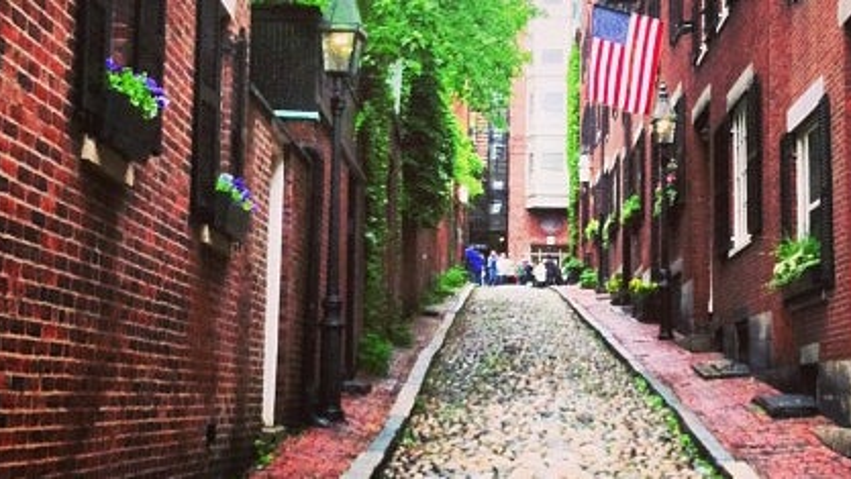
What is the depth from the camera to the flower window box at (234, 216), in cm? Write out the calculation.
Edges: (226, 194), (226, 239)
Physical span across the view ≈ 31.0 cm
Span in the image = 239 - 194 = 45 px
Focal length ≈ 1510 px
Distance = focal length · physical span / span in the image = 1510 · 31.0 / 45 = 1040.2 cm
